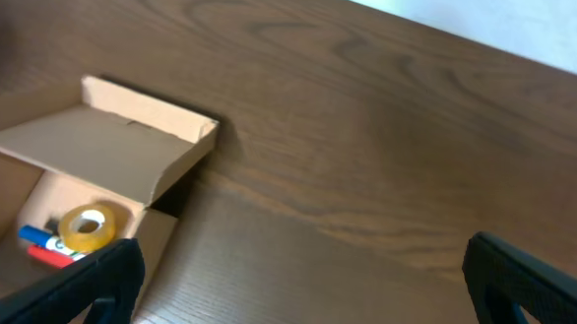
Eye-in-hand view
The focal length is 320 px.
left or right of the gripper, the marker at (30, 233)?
Left.
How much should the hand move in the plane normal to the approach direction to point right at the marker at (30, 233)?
Left by 307 mm and down by 171 mm.
